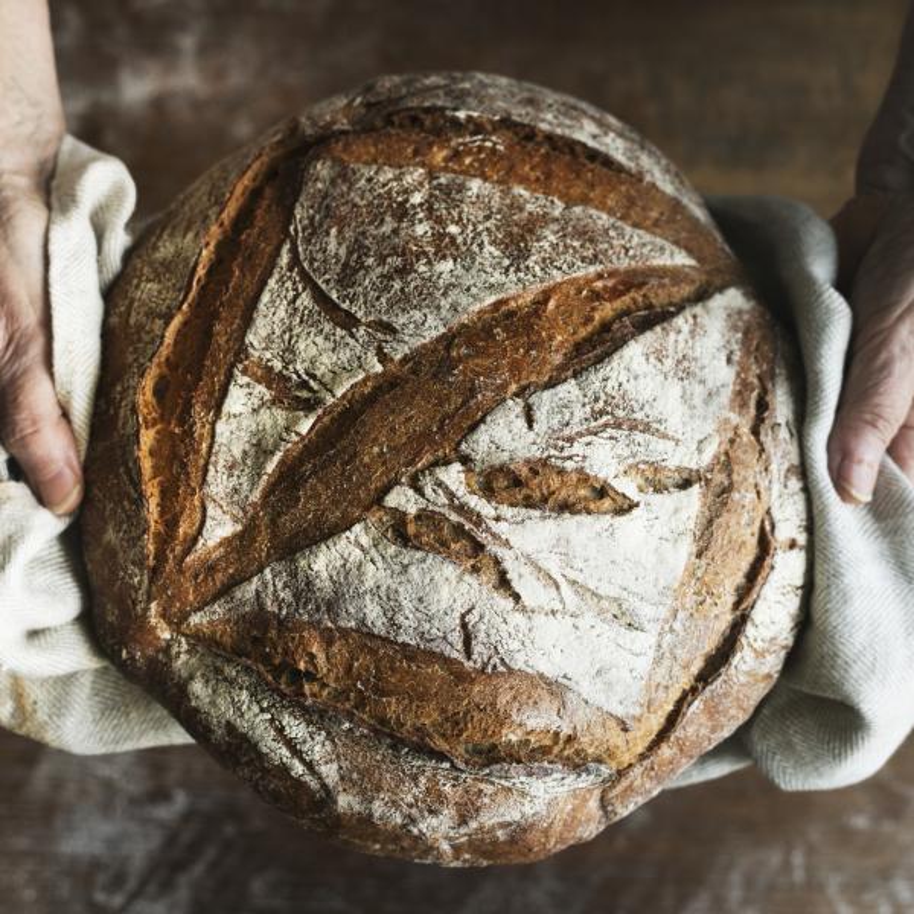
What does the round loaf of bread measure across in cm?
28.0
